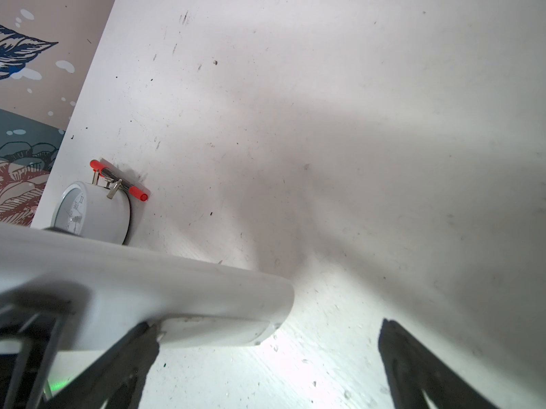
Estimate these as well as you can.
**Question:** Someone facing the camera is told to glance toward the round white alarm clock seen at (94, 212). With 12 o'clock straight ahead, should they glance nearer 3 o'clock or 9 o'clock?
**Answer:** 3 o'clock.

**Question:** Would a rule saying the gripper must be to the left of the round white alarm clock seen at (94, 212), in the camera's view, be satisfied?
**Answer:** No.

